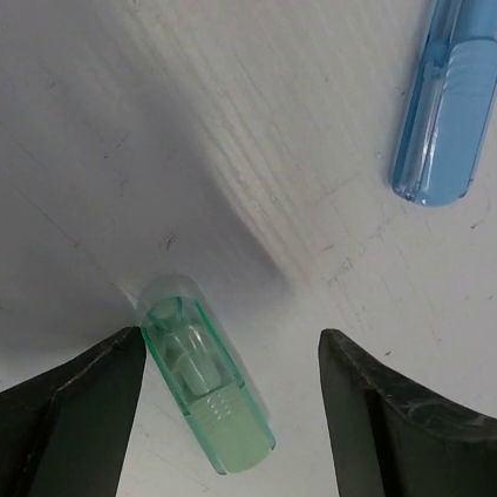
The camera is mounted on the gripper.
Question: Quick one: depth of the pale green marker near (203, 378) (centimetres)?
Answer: 15.5 centimetres

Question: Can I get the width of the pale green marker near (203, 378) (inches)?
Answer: 1.0 inches

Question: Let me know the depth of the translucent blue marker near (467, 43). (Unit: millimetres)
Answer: 125 millimetres

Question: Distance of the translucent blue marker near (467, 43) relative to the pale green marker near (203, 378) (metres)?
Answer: 0.127 metres

